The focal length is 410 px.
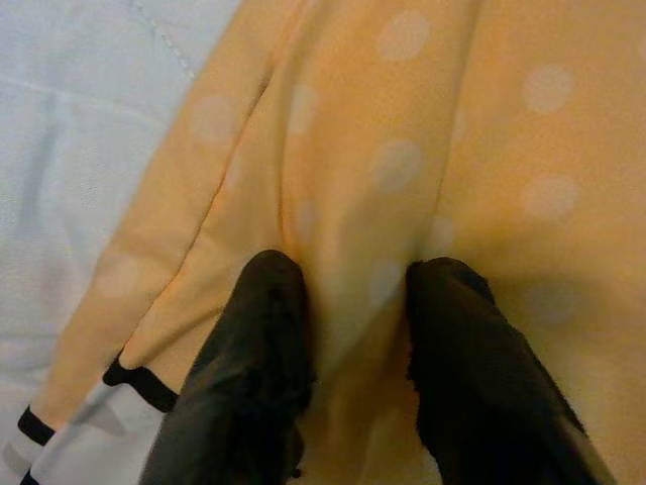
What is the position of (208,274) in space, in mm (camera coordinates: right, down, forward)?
(-27, 8, 97)

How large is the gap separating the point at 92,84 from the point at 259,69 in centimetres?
4.5

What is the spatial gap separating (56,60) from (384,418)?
0.118 metres

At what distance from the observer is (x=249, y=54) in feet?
0.306

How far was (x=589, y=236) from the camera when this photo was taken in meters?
0.086

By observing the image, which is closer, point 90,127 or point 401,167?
point 401,167

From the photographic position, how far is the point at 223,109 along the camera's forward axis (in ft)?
0.315

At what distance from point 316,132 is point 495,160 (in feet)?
0.126

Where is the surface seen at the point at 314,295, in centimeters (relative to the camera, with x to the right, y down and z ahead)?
(-0.2, 1.1, 8.3)

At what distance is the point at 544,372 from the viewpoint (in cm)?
6.4

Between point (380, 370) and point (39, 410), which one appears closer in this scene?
point (380, 370)

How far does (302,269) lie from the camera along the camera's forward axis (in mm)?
86

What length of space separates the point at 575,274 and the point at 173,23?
10.9cm

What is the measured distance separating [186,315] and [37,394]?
0.175 feet

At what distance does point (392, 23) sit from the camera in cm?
8.0

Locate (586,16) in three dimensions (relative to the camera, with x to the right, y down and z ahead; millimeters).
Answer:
(53, -45, 82)

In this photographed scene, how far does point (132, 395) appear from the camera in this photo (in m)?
0.106

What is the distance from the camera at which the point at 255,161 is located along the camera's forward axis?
92mm

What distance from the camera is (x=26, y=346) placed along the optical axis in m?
0.111

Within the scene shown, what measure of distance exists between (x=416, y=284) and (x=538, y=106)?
0.150ft

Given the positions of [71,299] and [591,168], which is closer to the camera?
[591,168]
